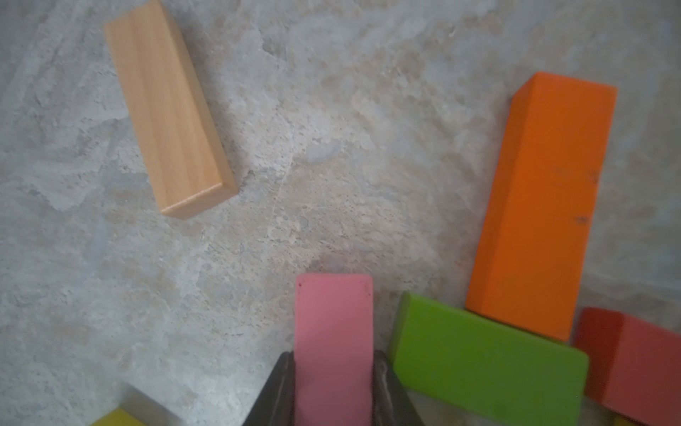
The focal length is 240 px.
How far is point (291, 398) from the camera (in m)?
0.08
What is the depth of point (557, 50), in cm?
10.9
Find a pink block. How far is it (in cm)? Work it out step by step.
Position in the image: (333, 332)
Endpoints: (294, 349), (373, 349)
Span in pixels = 373 - 294 = 79 px
Actual span ~ 2.8 cm
Depth = focal length * actual span / span in pixels = 240 * 2.8 / 79 = 8.5 cm
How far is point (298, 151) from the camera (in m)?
0.11
